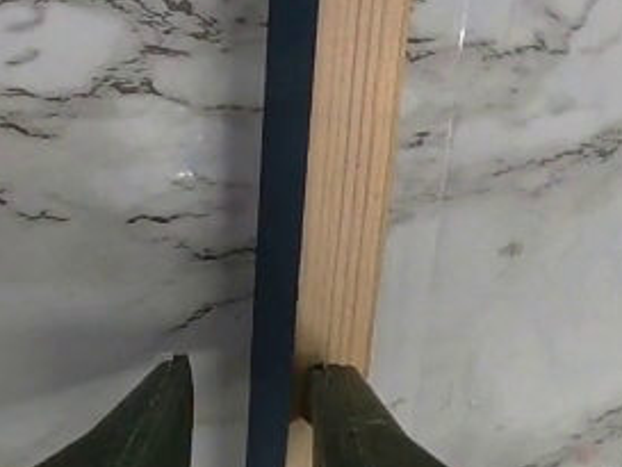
Input: ok so the spot at (288,233) and the spot at (518,290), which one is further away from the camera in this shot
Output: The spot at (518,290).
Input: From where this photo was taken, how far away is the spot at (358,128)? No need to be exact.
Output: About 14 cm.
Input: At what distance from the camera does the spot at (470,89) appear? No need to be exact.
Output: About 17 cm.
Input: i need the depth for the spot at (208,424)
No need to be exact.
Output: About 17 cm.
